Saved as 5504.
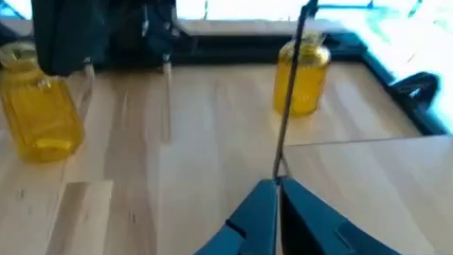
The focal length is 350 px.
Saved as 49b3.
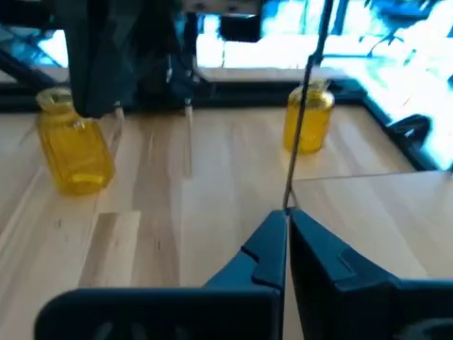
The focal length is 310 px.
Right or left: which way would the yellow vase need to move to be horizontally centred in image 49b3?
Right.
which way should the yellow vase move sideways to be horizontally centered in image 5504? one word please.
Right.
